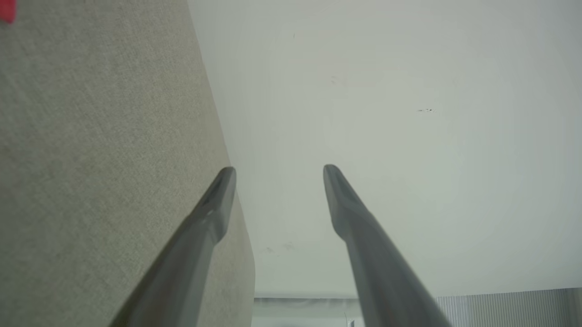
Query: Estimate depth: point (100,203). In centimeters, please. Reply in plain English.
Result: The depth of point (100,203) is 15.3 centimeters.
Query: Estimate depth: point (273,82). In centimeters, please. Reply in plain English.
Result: The depth of point (273,82) is 55.7 centimeters.
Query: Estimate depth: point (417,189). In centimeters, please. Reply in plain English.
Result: The depth of point (417,189) is 75.9 centimeters.
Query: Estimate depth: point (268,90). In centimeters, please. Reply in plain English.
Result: The depth of point (268,90) is 56.8 centimeters.
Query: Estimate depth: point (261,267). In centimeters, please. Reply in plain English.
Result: The depth of point (261,267) is 103.0 centimeters.
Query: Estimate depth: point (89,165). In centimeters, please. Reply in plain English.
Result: The depth of point (89,165) is 14.6 centimeters.
